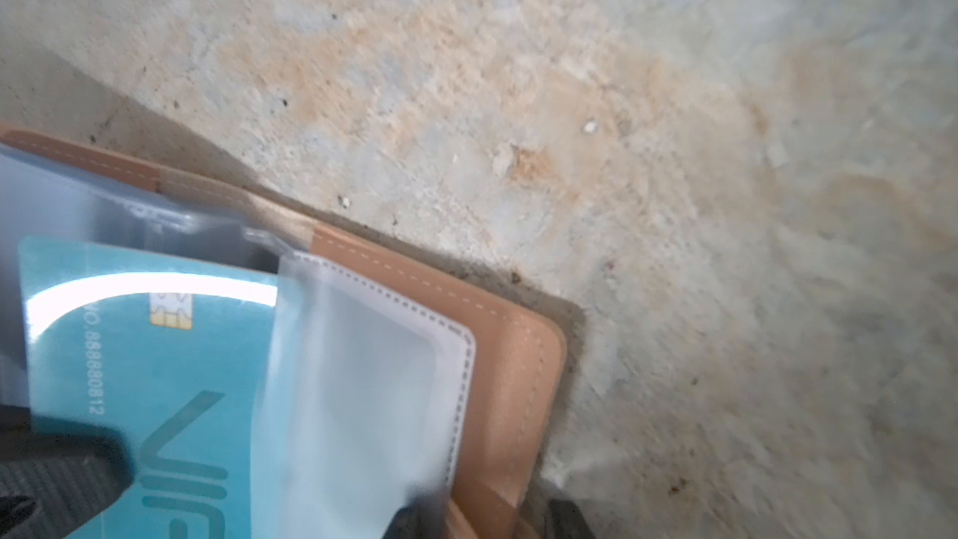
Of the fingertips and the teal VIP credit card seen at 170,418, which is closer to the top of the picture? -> the teal VIP credit card seen at 170,418
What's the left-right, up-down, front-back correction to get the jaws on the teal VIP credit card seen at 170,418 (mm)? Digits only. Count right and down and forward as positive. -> -75, -4, 22
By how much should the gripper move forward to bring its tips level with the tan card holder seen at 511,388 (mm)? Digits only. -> 9
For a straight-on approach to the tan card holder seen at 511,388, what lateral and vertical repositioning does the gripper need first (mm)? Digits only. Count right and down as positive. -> 4, -25
